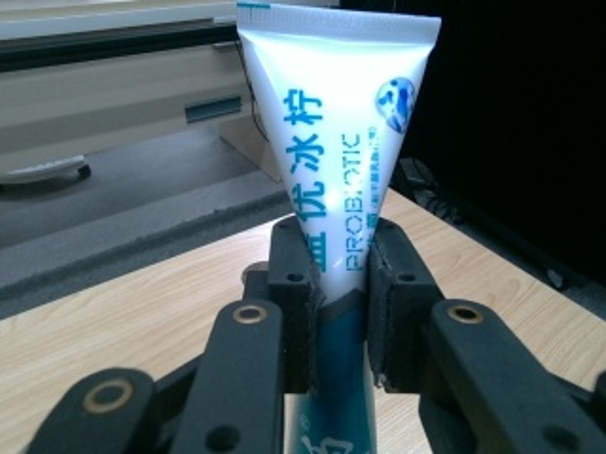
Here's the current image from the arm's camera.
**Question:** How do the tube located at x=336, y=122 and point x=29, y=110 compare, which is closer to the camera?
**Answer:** Looks like the tube located at x=336, y=122.

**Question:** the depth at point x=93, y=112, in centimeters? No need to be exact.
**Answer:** It's about 124 cm away.

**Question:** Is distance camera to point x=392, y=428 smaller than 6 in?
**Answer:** No.

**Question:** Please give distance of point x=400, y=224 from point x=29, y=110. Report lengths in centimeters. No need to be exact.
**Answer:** I get 114 cm.

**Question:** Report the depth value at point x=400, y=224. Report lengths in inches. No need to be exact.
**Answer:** Depth: 21 in.

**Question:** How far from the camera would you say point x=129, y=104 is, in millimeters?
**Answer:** About 1290 mm from the camera.

